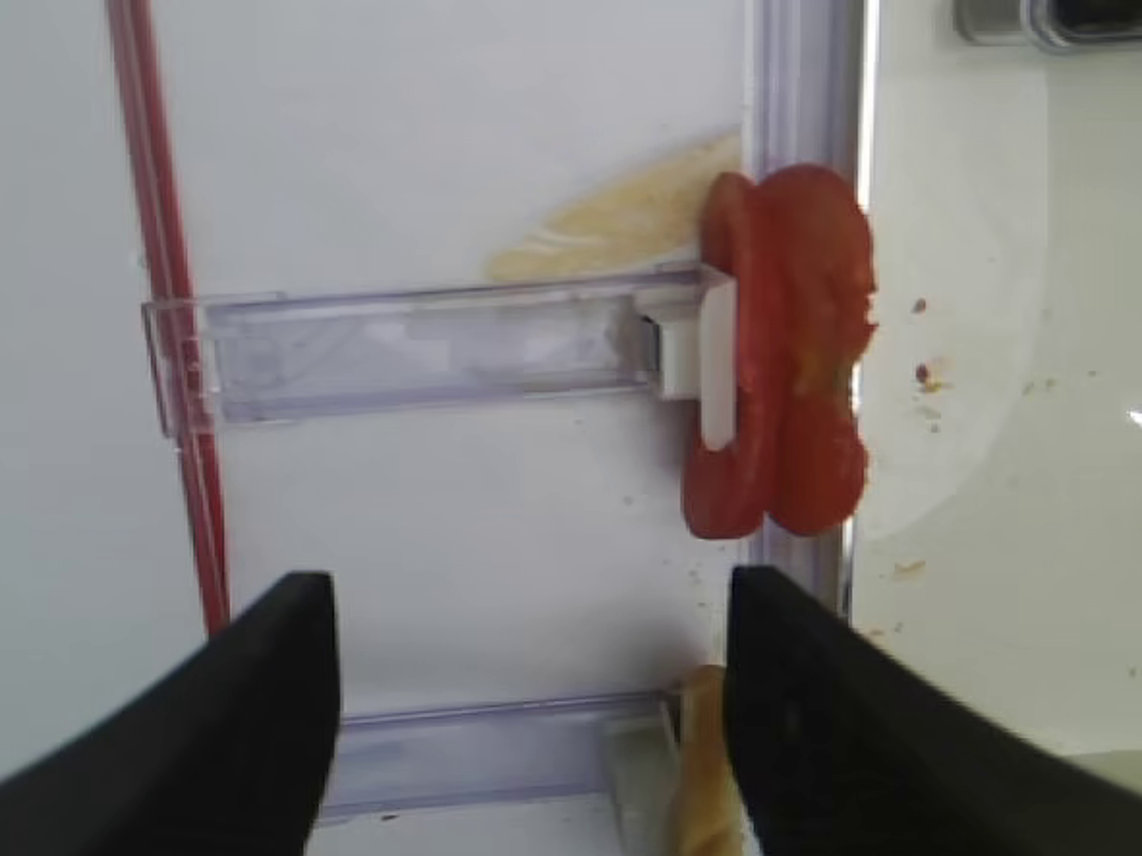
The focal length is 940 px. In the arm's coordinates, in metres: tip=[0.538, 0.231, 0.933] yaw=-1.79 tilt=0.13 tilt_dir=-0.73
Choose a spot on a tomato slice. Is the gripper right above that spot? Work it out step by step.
Tomato slice: at (727, 484)
Going straight down, the gripper lands at: (490, 373)
Error right in the image ≈ 0.058 m
Error up in the image ≈ -0.020 m
Image right, in the arm's axes = (cos(yaw), sin(yaw)) = (cos(-1.79), sin(-1.79)) = (-0.217, -0.976)
Image up, in the arm's axes = (-sin(yaw), cos(yaw)) = (0.976, -0.217)
Move = error right · image right + error up · image up = 0.058 · (-0.217, -0.976) + (-0.020) · (0.976, -0.217) = (-0.032, -0.052) m
New position = tip + move = (0.538, 0.231) + (-0.032, -0.052) = (0.506, 0.179) m
Distance to move = √((-0.032)² + (-0.052)²) = 0.061 m
Lined up (within 0.02 m)? 0.061 ≥ 0.02, so no
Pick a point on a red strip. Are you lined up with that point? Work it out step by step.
Red strip: at (134, 53)
Going straight down, the gripper lands at: (490, 373)
Error right in the image ≈ -0.091 m
Error up in the image ≈ 0.085 m
Image right, in the arm's axes = (cos(yaw), sin(yaw)) = (cos(-1.79), sin(-1.79)) = (-0.217, -0.976)
Image up, in the arm's axes = (-sin(yaw), cos(yaw)) = (0.976, -0.217)
Move = error right · image right + error up · image up = -0.091 · (-0.217, -0.976) + 0.085 · (0.976, -0.217) = (0.103, 0.070) m
New position = tip + move = (0.538, 0.231) + (0.103, 0.070) = (0.641, 0.301) m
Distance to move = √(0.103² + 0.070²) = 0.125 m
Lined up (within 0.02 m)? 0.125 ≥ 0.02, so no
